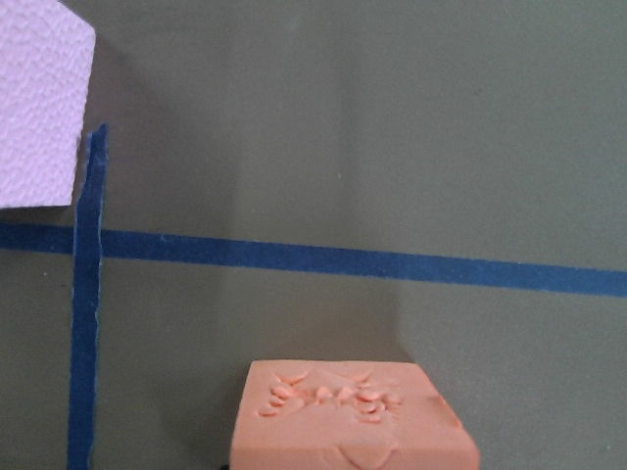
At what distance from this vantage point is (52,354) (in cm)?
16.5

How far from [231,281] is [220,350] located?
0.026 m

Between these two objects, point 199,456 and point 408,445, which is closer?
point 408,445

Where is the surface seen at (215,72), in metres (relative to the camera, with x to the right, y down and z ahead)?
(-0.034, -0.057, 0.158)

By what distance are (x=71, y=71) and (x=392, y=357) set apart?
0.481 ft

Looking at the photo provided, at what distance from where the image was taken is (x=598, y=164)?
0.550ft

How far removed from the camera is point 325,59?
0.523ft

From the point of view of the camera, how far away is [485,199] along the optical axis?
16.7 cm

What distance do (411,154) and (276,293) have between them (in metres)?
0.070

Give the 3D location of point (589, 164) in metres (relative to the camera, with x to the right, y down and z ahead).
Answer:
(0.102, -0.027, 0.167)

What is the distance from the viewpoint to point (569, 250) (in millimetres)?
170

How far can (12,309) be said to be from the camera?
16.2 centimetres

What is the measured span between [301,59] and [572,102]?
0.099m

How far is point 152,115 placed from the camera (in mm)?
158

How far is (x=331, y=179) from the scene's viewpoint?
164 mm

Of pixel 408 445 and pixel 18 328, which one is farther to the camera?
pixel 18 328

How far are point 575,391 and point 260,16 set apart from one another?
18.3 centimetres

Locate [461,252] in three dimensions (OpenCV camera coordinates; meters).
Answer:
(0.055, 0.006, 0.169)

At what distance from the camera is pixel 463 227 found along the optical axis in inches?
6.60

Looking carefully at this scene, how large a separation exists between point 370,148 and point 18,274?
133 millimetres
